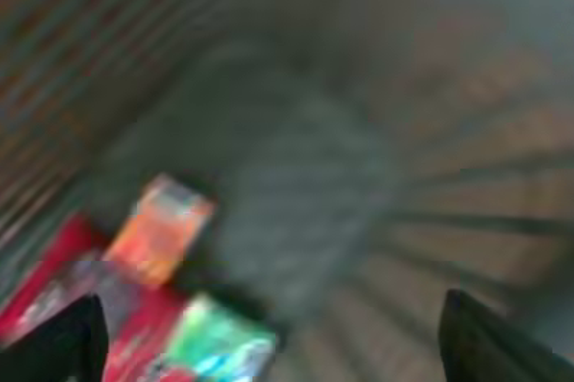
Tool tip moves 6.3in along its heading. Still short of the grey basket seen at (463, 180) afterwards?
Yes.
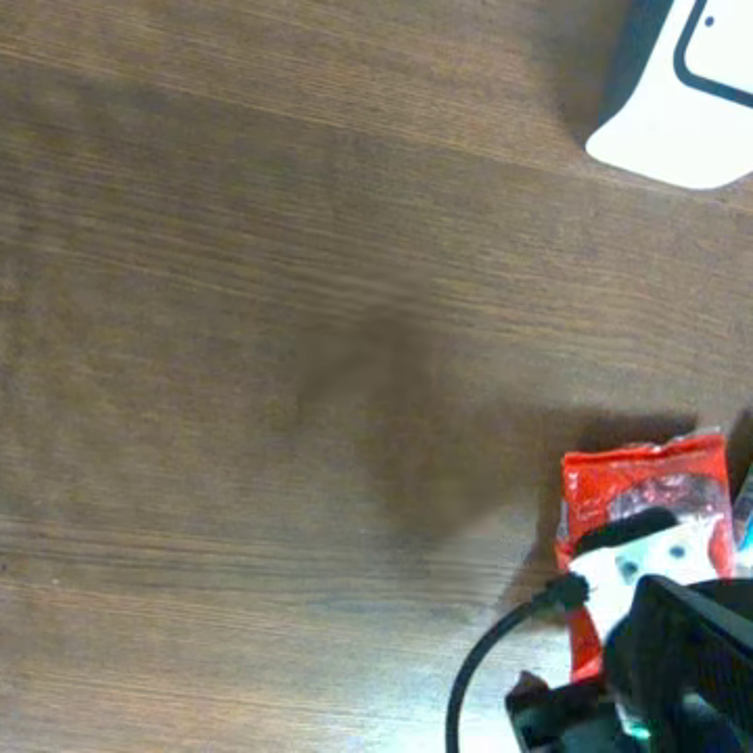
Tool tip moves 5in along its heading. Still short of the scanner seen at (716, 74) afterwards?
Yes.
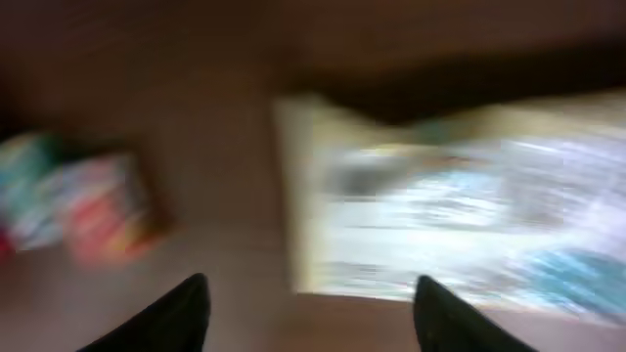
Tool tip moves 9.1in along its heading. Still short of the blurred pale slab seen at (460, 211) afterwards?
No.
